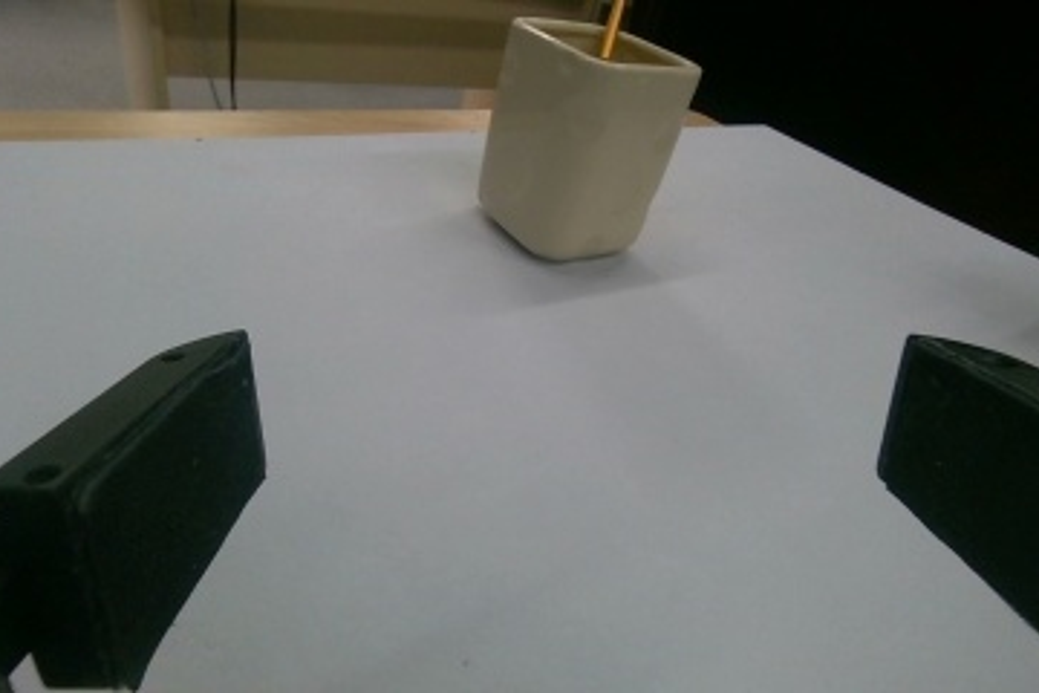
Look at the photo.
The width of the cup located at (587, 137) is 10 centimeters.
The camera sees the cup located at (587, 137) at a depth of 30 centimeters.
